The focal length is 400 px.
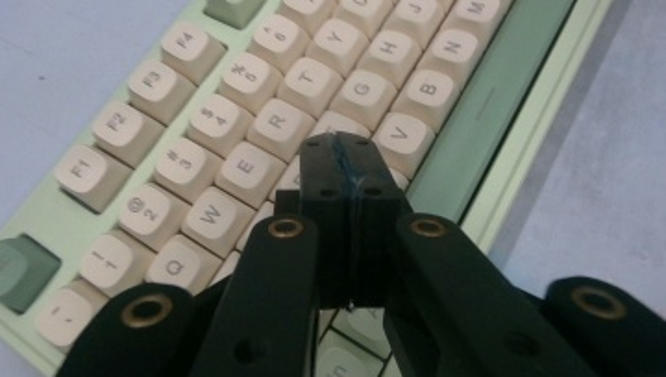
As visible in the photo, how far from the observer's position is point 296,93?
136 millimetres

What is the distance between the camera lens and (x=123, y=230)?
0.13 meters

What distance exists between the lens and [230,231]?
0.12 metres

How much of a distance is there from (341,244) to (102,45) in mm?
184

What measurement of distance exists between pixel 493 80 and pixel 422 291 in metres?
0.09

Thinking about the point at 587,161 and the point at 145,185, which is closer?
the point at 145,185

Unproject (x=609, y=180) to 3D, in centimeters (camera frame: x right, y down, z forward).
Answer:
(9.7, -0.3, 14.5)

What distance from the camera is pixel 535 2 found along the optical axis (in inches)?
5.63

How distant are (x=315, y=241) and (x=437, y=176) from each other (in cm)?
6.2

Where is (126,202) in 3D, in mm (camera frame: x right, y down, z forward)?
(-65, 4, 122)

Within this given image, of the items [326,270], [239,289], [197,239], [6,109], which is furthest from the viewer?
[6,109]

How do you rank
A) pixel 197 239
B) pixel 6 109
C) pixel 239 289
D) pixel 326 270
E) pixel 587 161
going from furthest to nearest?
pixel 6 109, pixel 587 161, pixel 197 239, pixel 326 270, pixel 239 289

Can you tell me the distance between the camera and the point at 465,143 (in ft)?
0.41

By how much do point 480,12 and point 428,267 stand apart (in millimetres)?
111

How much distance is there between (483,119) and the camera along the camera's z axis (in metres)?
0.13

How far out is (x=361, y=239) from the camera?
0.281 ft

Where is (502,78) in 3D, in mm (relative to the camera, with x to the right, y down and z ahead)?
(55, -36, 133)

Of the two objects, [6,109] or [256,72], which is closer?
[256,72]

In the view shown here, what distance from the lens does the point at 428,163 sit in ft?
0.41

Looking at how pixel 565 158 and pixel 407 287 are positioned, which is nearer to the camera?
pixel 407 287

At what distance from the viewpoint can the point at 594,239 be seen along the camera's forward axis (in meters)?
0.14

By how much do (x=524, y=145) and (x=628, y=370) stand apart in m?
0.09

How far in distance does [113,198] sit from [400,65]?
0.11 metres
